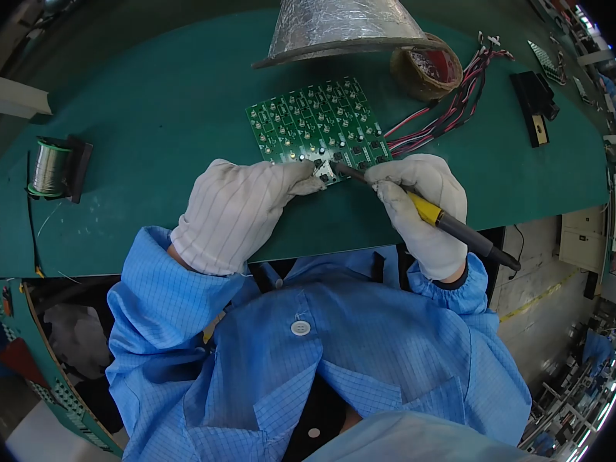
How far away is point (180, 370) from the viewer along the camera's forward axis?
20.3cm

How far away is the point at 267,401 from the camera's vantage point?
14.5 cm

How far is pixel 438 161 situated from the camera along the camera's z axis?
0.20m

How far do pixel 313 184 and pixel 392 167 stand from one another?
0.07 meters

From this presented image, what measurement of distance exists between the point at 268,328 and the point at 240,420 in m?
0.11

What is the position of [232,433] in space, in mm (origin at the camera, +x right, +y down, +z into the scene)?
(-58, 160, 128)

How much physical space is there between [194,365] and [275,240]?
7.45 inches

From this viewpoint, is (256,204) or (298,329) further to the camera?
(298,329)

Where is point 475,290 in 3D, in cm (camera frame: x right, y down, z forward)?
(20.9, 7.3, 23.3)

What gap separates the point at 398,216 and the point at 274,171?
10.2 centimetres

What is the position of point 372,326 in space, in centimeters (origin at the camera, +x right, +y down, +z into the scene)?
(7.1, 10.3, 23.6)

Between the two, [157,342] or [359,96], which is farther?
[359,96]

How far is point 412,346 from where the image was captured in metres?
0.20

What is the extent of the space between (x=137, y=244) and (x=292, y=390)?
189 millimetres

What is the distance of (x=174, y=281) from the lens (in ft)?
0.57

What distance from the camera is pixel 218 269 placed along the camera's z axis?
0.20m

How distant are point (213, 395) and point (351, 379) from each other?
0.12 m

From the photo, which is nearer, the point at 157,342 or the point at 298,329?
the point at 157,342

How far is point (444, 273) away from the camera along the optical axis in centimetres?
20.7

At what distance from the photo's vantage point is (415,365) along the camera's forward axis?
186 millimetres

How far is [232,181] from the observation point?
0.17 metres
